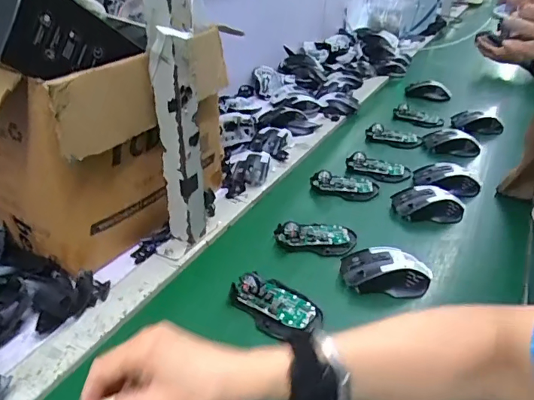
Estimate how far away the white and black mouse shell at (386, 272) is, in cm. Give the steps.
Edge pixels: (340, 266), (432, 277)
True span ≈ 11.8 cm
Span in the image = sqrt((432 - 340)^2 + (277 - 266)^2) = 93 px
Focal length ≈ 470 px
Depth = focal length * true span / span in the image = 470 * 11.8 / 93 = 59.6 cm
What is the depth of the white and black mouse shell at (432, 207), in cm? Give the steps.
Edge pixels: (391, 201), (464, 207)
True span ≈ 11.7 cm
Span in the image = sqrt((464 - 391)^2 + (207 - 201)^2) = 73 px
Depth = focal length * true span / span in the image = 470 * 11.7 / 73 = 75.3 cm
